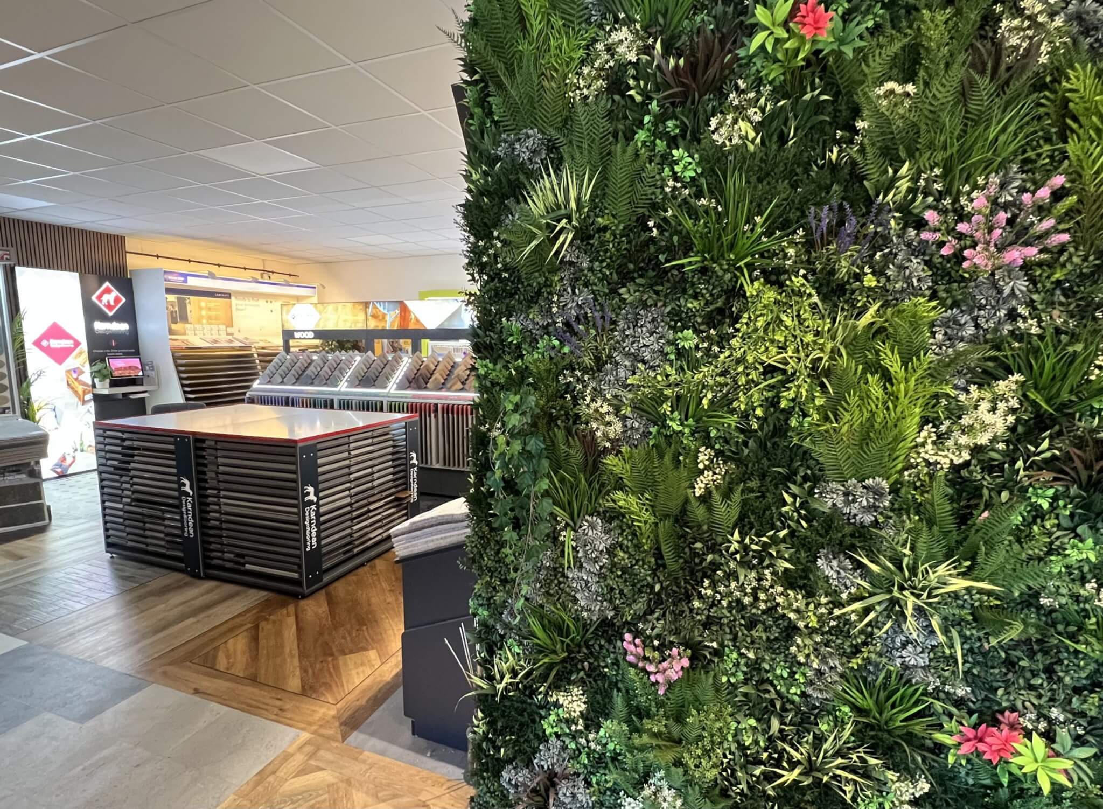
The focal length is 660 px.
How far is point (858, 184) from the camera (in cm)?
144.6
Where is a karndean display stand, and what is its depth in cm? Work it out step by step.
Position in the image: (257, 490)
Edge pixels: (100, 495), (416, 488)
Apparent span = √((416 - 100)² + (495 - 488)²) = 316 px
True span ≈ 204.6 cm
Distance = focal length × true span / apparent span = 660 × 204.6 / 316 = 427.3 cm
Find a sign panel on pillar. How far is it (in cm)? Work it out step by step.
Position in the image: (310, 515)
Edge pixels: (307, 444), (312, 587)
Apparent span = √((312 - 307)² + (587 - 444)²) = 143 px
True span ≈ 87.5 cm
Distance = focal length × true span / apparent span = 660 × 87.5 / 143 = 403.8 cm
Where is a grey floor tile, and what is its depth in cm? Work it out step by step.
Position in the image: (156, 718)
Edge pixels: (85, 727), (232, 710)
Apparent span = √((232 - 85)² + (727 - 710)²) = 148 px
True span ≈ 65.5 cm
Distance = focal length × true span / apparent span = 660 × 65.5 / 148 = 292.1 cm
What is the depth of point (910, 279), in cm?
142.3
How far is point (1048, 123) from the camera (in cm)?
134.7
